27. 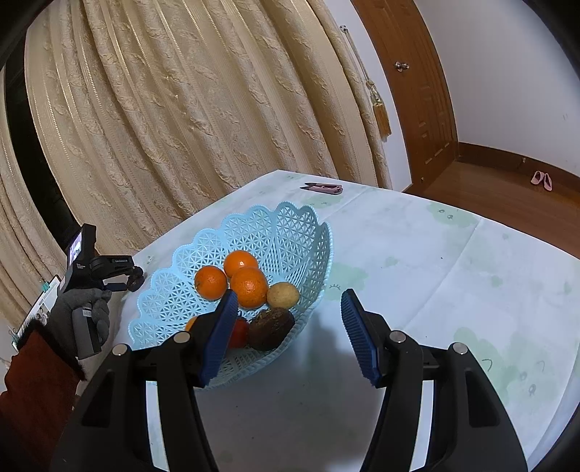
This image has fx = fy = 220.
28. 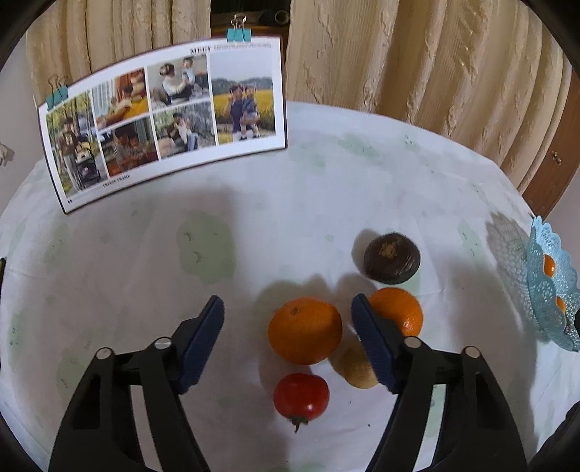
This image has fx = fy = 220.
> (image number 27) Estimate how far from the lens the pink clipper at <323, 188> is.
around 35.9cm
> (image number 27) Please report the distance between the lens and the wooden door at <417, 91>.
around 111.9cm
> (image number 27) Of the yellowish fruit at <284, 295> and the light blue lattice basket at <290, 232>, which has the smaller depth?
the yellowish fruit
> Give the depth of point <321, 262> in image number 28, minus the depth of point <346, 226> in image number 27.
-9.5cm
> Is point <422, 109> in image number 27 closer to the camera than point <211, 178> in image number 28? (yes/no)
no
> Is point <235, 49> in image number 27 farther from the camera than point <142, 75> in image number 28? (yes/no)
yes
